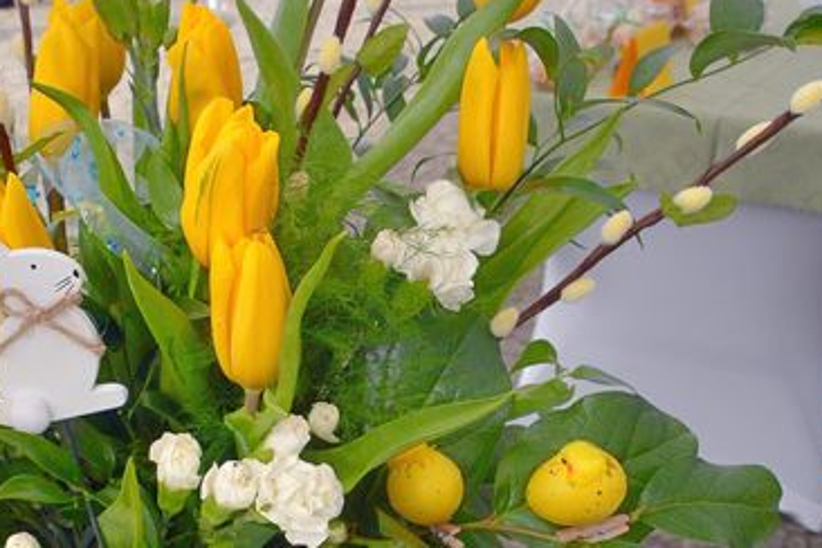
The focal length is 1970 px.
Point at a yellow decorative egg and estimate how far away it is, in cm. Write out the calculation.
Pixel: (578, 486)
Opposite edges: (526, 499), (625, 475)
Size in pixels = √((625 − 526)² + (499 − 475)²) = 102 px
True size ≈ 3.9 cm
Distance = focal length × true size / size in pixels = 1970 × 3.9 / 102 = 75.3 cm
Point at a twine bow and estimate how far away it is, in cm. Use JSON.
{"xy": [41, 317], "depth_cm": 73.2}
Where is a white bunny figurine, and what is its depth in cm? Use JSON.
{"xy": [32, 326], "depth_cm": 73.3}
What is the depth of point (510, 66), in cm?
78.0
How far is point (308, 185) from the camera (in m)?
0.796
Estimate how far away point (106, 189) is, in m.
0.808
